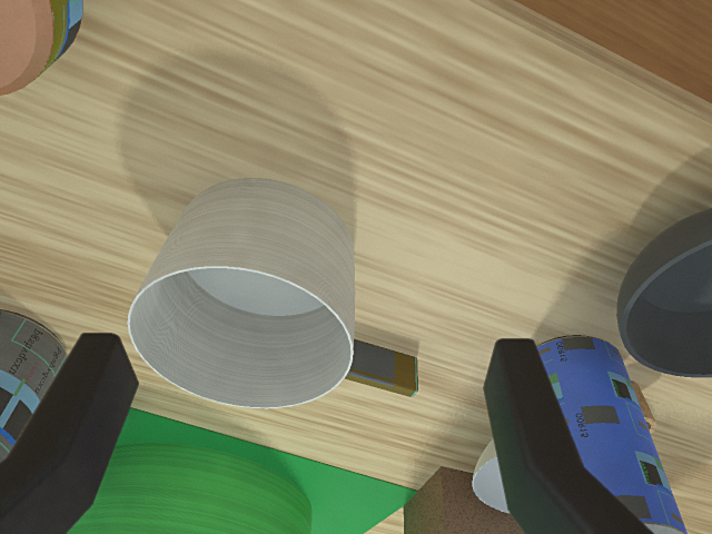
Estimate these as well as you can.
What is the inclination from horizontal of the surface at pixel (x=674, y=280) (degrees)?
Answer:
0
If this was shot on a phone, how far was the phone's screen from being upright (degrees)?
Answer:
46
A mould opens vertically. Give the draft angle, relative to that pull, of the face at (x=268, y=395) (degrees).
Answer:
1
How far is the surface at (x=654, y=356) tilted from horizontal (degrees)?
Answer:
82
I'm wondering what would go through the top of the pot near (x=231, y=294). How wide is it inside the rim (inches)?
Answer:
4.1
